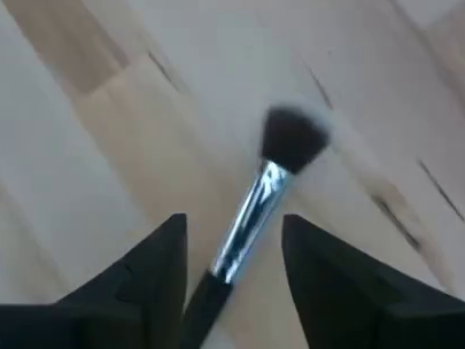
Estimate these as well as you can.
Q1. If the arm on the image's right takes whichever of the two is further right, which does it take, the black handle at 212,292 or the slim makeup brush at 294,137?
A1. the slim makeup brush

Q2. Suppose each object is pasted where the other one was. Is the slim makeup brush at 294,137 now to the left or right of the black handle at 212,292?
A2. left

